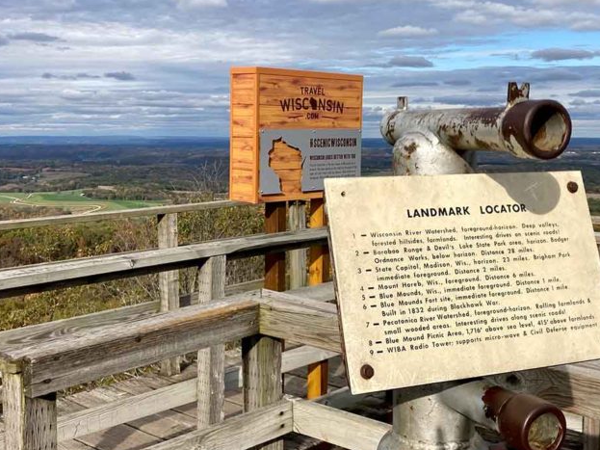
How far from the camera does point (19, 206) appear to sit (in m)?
25.3

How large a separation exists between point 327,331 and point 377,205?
0.86 metres

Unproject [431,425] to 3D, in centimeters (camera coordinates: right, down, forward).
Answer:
(27, 41, 153)

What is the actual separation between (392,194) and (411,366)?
0.33m

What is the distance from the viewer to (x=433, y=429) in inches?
60.4

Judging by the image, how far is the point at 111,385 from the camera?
6.05 m

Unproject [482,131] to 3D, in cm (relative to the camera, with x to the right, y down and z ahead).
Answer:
(34, -18, 140)

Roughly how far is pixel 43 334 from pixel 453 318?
12.5 feet

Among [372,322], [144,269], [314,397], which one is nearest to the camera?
[372,322]

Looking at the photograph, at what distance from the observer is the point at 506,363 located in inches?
58.0

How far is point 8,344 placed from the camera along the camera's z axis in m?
4.87

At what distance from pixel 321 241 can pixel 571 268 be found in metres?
2.74

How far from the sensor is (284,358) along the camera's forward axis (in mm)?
4753

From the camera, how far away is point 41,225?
17.2ft

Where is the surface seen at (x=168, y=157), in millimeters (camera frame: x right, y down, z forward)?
(-10306, -5291, 58532)

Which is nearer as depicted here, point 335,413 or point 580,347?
point 580,347

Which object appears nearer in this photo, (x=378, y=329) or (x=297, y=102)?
(x=378, y=329)

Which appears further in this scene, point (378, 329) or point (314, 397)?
point (314, 397)

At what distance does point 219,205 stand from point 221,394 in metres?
2.36

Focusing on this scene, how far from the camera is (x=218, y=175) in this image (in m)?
11.2

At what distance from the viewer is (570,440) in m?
4.86

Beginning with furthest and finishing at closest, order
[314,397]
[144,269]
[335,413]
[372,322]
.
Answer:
[314,397], [144,269], [335,413], [372,322]

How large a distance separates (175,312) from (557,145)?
133 cm
